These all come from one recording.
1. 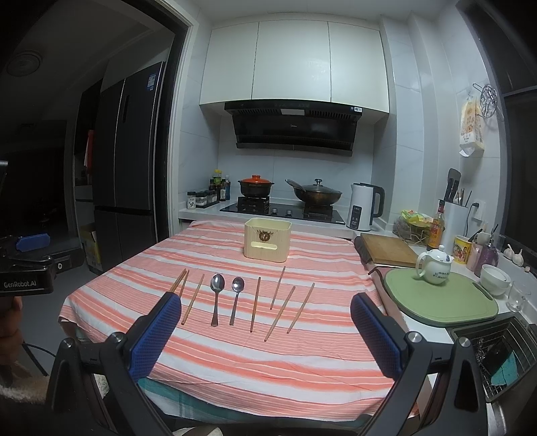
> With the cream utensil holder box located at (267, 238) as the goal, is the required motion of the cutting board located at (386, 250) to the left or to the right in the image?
left
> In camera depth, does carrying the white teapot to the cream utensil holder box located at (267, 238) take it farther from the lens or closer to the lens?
farther
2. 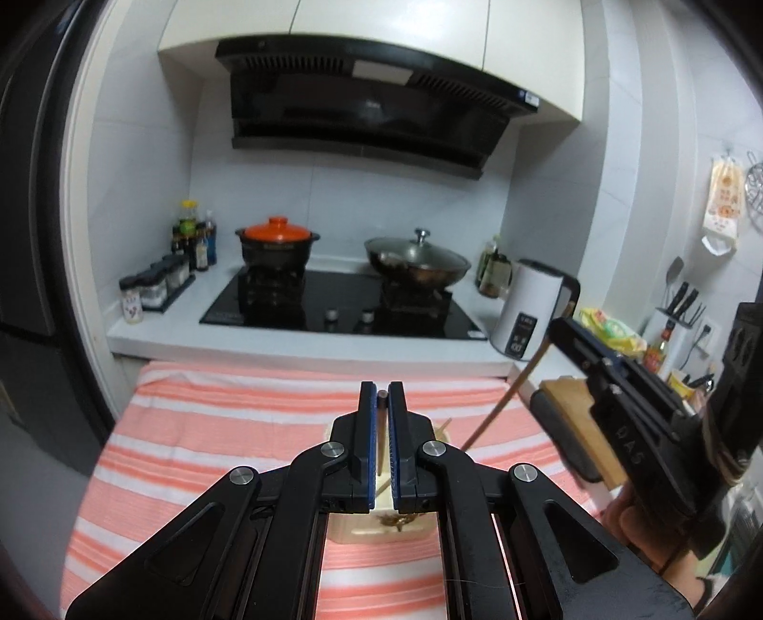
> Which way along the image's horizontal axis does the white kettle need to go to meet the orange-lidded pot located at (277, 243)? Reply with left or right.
left
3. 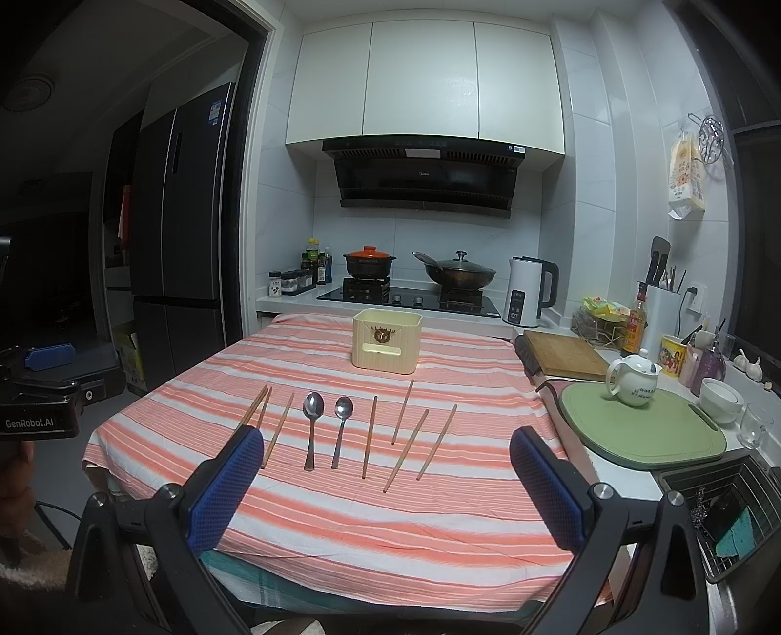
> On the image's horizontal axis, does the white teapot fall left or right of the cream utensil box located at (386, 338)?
right
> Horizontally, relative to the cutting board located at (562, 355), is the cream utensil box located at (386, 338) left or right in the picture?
left
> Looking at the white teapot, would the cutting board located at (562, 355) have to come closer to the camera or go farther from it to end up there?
closer
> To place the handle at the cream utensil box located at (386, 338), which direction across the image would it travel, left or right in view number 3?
left
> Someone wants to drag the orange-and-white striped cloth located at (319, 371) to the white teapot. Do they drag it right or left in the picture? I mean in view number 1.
right
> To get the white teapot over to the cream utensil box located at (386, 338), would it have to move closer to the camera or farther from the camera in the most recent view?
farther
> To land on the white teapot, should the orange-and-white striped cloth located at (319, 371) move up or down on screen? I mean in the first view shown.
up
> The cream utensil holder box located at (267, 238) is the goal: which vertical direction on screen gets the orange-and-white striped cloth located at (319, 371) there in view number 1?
up
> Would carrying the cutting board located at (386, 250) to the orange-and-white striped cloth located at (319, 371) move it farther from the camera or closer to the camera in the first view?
closer
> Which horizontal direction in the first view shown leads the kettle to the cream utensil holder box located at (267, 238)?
left
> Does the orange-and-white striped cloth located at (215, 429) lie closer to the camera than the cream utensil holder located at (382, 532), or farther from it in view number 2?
farther
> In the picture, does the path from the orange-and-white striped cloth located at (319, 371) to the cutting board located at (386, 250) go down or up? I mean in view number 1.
up
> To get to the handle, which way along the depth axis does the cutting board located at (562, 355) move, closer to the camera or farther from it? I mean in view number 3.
closer
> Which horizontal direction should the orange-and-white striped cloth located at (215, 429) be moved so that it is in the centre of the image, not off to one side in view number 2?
right
